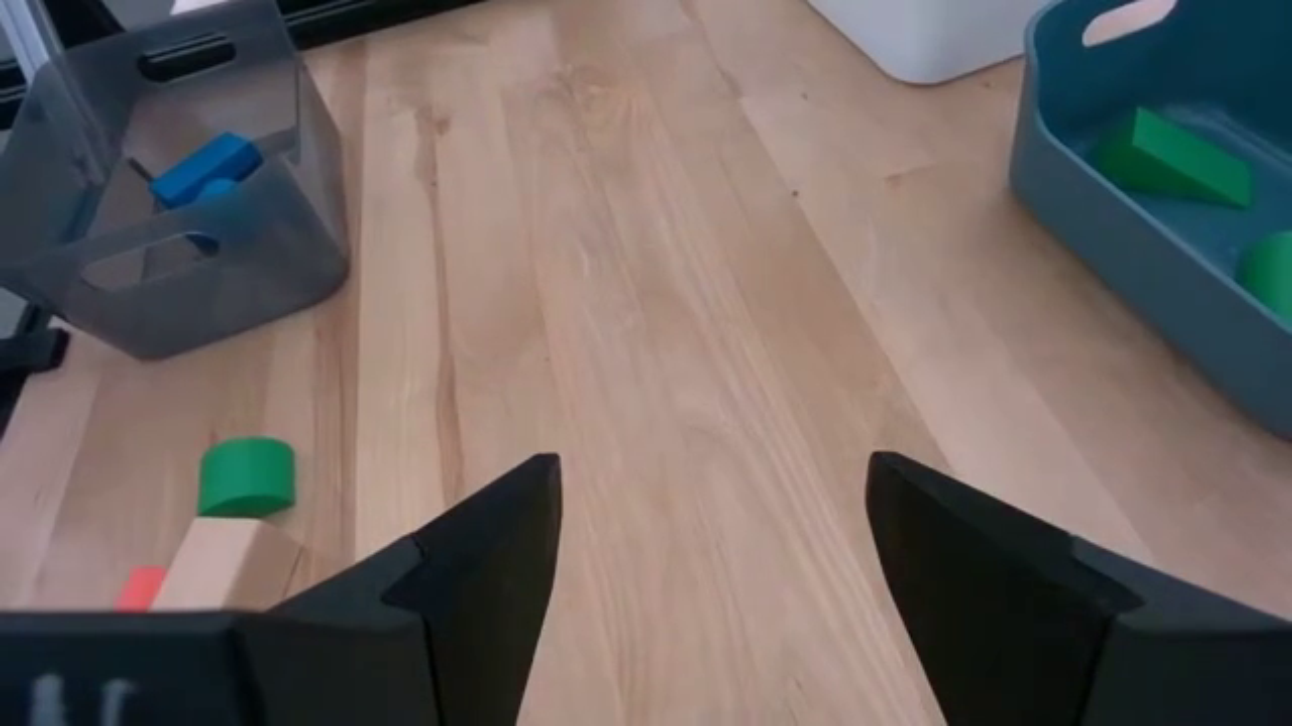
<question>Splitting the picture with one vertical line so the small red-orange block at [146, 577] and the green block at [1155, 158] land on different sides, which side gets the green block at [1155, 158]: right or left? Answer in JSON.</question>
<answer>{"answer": "right"}</answer>
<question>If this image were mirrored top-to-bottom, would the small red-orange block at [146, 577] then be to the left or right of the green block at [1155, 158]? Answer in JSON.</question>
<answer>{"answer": "left"}</answer>
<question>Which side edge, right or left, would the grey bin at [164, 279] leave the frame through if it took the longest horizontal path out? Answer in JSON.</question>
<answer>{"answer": "right"}</answer>
